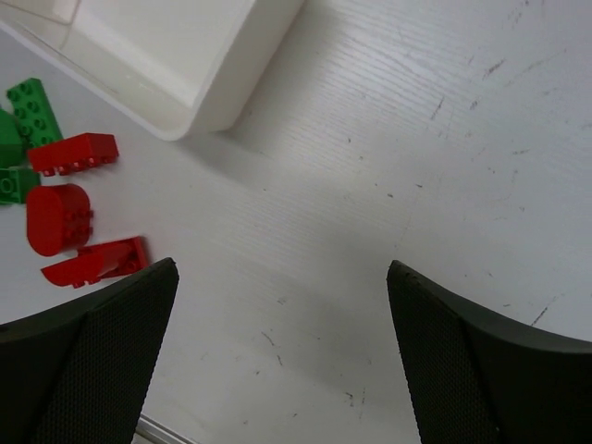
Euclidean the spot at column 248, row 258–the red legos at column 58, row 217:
0.166 metres
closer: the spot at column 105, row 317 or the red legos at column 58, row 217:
the spot at column 105, row 317
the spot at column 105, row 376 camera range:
0.094 metres
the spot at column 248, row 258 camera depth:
0.309 metres
